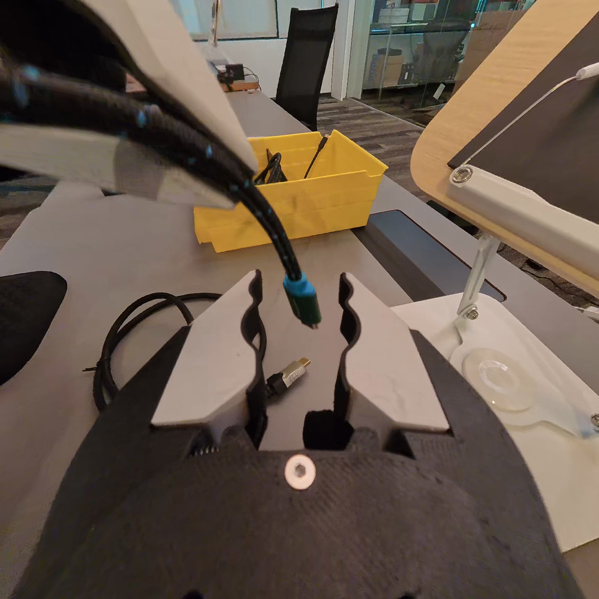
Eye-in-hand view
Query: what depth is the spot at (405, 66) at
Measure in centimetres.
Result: Approximately 403.0 cm
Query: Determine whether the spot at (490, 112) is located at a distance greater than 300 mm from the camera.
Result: No
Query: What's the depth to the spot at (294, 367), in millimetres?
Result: Approximately 251 mm
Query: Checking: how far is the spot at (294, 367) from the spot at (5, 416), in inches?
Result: Approximately 10.9 in
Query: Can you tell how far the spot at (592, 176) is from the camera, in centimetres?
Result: Approximately 13.7 cm
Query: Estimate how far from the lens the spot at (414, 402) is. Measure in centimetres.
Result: Approximately 6.7 cm
